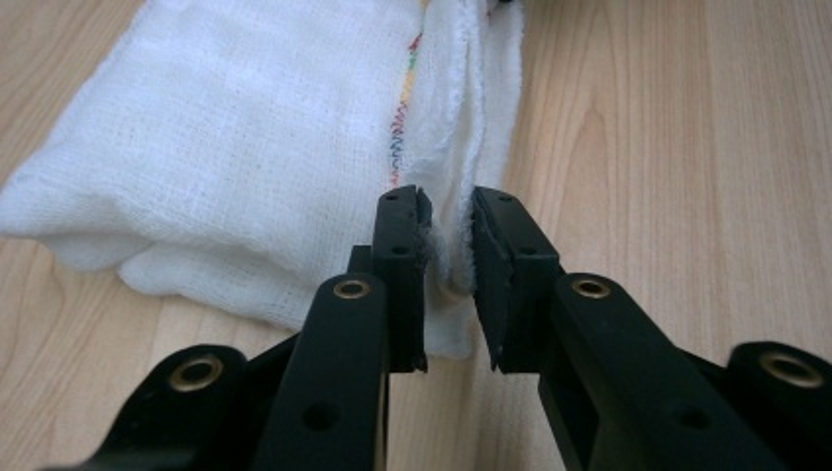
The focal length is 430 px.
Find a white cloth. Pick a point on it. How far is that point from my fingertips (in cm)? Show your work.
Where the fingertips would meet: at (434, 217), depth ≈ 10.8 cm
White cloth: at (261, 110), depth ≈ 10.6 cm
Forward = object depth − fingertip depth = 10.6 − 10.8 = -0.2 cm
Right of the fingertips ≈ -4.3 cm
Down from the fingertips ≈ -2.6 cm
Distance = √(forward² + right² + down²) = √((-0.2)² + (-4.3)² + (-2.6)²) = 5.0 cm
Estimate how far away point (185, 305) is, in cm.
12.7
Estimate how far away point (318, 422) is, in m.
0.052
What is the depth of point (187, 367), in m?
0.060
